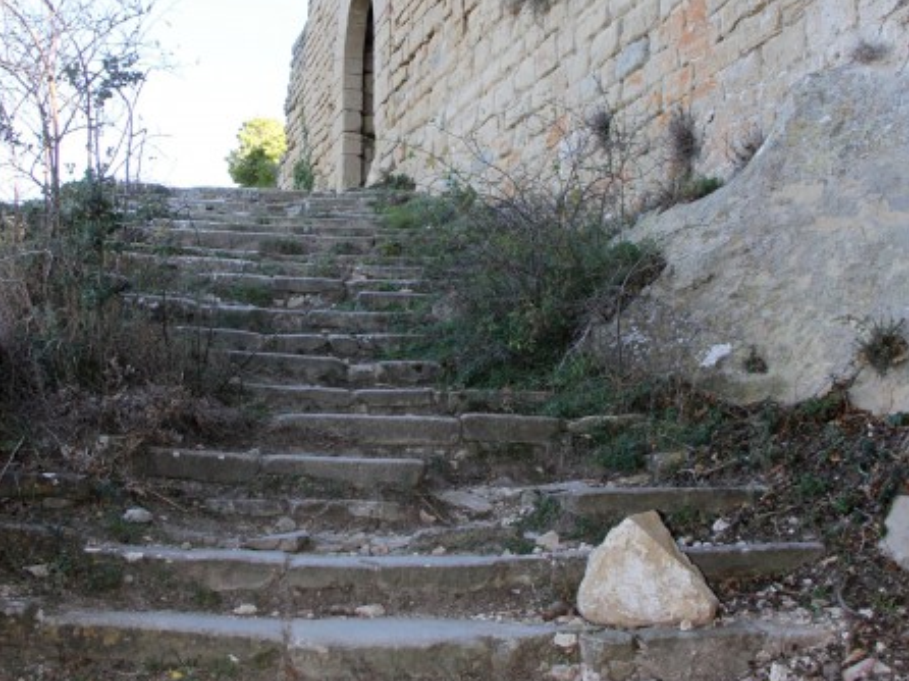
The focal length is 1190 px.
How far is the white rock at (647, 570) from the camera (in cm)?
264.5
